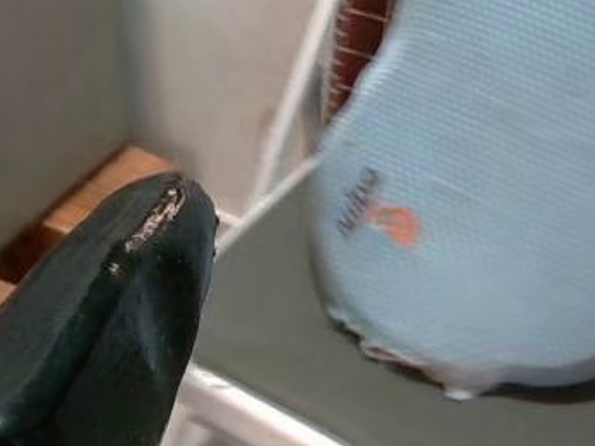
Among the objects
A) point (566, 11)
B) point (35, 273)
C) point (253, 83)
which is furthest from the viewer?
point (253, 83)

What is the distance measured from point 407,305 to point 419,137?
12.1cm

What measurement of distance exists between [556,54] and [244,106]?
54.9 cm

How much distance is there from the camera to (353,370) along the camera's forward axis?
52.9 centimetres

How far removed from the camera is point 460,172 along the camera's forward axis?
0.489m

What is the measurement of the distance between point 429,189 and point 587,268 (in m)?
0.122

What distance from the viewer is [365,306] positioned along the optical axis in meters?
0.506

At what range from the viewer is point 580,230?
0.463 metres

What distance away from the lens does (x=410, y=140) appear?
0.506 metres

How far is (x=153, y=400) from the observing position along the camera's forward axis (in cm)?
8.4

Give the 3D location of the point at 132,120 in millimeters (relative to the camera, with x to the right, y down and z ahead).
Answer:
(-238, -151, 1040)

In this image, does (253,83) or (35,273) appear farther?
(253,83)

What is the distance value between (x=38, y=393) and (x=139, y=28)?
0.949 m

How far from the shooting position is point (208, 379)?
1.716 ft

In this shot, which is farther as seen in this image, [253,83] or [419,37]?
[253,83]

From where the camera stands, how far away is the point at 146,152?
3.432 feet

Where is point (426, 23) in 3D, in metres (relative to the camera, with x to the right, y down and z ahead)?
(0.095, -0.148, 0.502)

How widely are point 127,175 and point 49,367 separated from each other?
3.163 feet

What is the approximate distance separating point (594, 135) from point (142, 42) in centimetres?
67.8

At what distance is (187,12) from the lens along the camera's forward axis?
2.952 ft

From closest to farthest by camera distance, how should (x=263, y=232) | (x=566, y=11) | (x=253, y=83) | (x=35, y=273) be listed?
(x=35, y=273) < (x=566, y=11) < (x=263, y=232) < (x=253, y=83)

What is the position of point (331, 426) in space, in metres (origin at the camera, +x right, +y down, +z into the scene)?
(0.024, 0.141, 0.499)

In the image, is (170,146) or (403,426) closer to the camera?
(403,426)
